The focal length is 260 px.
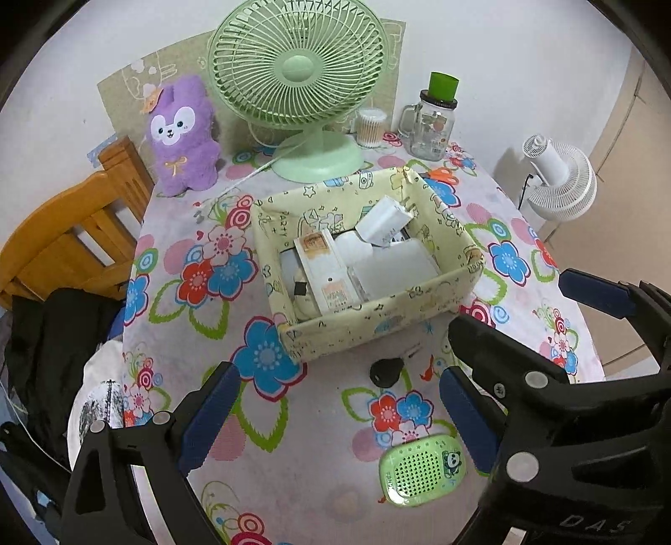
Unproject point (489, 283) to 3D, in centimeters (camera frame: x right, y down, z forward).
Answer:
(21.6, -1.3, 32.2)

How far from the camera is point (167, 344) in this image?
27.2 cm

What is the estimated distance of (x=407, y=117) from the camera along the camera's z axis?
40.7 cm

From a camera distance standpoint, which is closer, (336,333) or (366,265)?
(336,333)

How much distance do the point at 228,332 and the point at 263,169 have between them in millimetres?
319

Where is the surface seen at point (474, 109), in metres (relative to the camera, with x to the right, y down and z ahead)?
(0.369, -0.495, 0.491)

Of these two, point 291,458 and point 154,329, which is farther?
point 154,329

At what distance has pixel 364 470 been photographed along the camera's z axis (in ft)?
0.709

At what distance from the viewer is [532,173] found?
556 mm

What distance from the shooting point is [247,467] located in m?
0.212

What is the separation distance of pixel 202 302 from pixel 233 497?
0.242 meters

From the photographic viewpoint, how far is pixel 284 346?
0.690 ft

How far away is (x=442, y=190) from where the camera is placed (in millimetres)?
415

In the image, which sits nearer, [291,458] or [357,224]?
[291,458]

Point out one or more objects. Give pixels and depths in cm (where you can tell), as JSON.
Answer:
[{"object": "black key", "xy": [386, 371], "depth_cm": 26.4}, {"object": "box", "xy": [377, 330]}]

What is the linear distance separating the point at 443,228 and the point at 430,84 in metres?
0.318

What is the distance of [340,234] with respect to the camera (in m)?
0.332

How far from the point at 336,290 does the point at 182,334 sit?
0.202 metres
